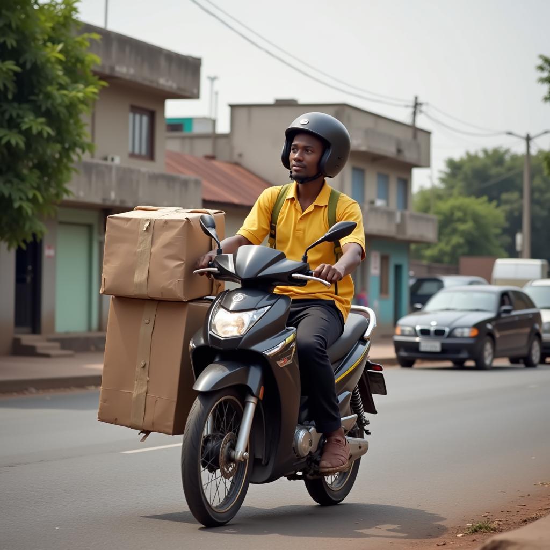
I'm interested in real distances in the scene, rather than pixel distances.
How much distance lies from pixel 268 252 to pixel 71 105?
38.9 ft

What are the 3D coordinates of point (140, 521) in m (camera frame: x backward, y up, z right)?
(-6.19, -1.38, -0.75)

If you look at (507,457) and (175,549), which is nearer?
(175,549)

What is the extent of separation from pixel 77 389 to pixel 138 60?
39.5ft

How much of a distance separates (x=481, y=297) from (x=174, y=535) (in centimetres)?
1746

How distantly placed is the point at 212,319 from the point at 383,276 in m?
37.8

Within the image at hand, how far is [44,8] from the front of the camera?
1691cm

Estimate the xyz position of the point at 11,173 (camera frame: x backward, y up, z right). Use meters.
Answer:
(-16.61, 1.53, -3.97)

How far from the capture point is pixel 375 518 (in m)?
6.50

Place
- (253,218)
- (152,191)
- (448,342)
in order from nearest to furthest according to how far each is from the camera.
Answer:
(253,218)
(448,342)
(152,191)

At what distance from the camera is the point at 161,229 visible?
5984 mm

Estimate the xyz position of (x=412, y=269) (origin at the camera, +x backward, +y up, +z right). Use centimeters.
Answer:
(-5834, 27, 726)

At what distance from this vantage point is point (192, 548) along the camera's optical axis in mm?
5422

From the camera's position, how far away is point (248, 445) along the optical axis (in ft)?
18.8

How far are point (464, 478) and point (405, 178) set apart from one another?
1470 inches

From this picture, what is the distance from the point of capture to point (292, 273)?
18.6 ft

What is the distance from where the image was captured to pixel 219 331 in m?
5.60

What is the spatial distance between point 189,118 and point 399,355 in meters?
31.9

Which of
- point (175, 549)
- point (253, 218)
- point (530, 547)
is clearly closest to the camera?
point (530, 547)

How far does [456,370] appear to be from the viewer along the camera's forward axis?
21.5 meters

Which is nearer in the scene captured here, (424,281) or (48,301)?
(48,301)

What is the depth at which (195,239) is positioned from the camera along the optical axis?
6.00 meters
